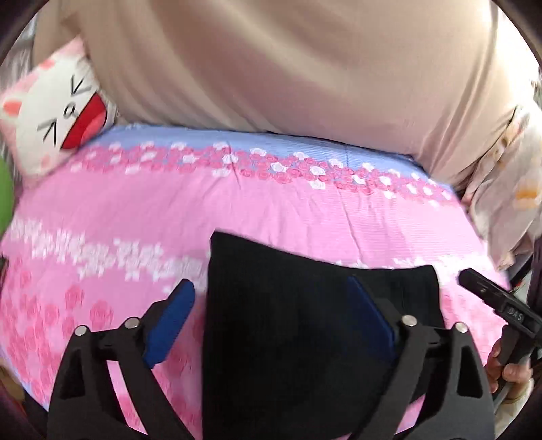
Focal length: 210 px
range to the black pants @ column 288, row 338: 171 millimetres.
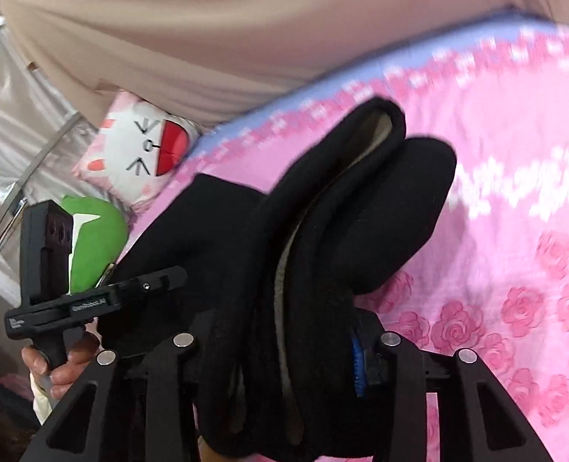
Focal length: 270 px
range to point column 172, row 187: 741 millimetres.
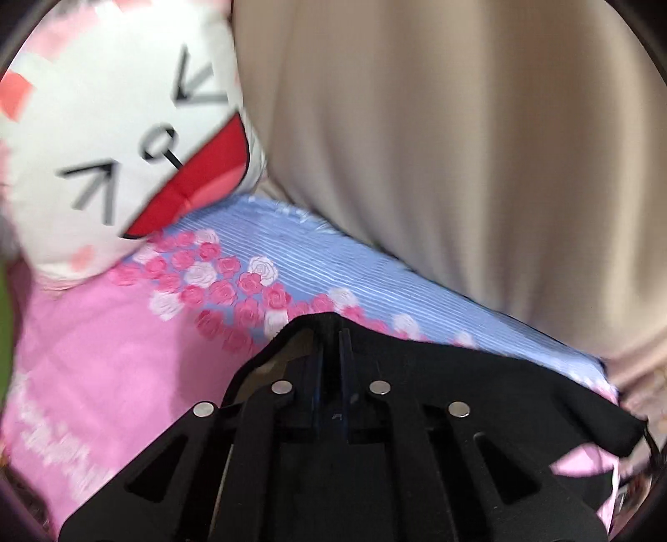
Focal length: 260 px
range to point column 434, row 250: 332 millimetres.
